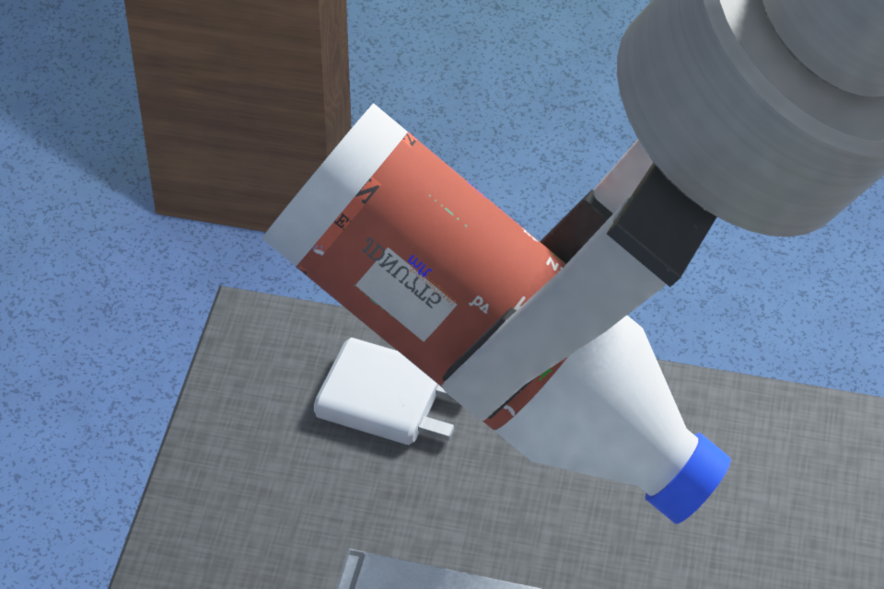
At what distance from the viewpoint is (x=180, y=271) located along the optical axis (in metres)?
2.150

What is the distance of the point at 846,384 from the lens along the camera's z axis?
2061 millimetres

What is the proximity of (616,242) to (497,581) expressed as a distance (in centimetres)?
13.1

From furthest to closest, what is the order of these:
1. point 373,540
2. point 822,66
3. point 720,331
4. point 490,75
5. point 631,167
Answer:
1. point 490,75
2. point 720,331
3. point 373,540
4. point 631,167
5. point 822,66

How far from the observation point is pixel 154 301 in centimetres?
212.5

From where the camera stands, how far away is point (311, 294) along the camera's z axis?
2132 mm

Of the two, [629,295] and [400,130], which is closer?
[629,295]

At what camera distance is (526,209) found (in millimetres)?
2208

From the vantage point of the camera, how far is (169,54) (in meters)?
2.010

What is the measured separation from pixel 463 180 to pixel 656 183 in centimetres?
12.7

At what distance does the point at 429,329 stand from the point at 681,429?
0.096m

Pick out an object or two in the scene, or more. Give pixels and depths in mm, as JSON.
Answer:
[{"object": "bottle", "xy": [459, 284], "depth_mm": 692}]

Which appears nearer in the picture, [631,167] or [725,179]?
[725,179]

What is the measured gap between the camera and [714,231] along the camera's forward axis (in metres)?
2.190

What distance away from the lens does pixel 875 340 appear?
2.097m

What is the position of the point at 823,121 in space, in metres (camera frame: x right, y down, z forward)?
(0.103, -0.047, 0.568)

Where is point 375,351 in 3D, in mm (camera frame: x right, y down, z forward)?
(-30, 26, 952)

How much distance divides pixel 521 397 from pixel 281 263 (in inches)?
58.02
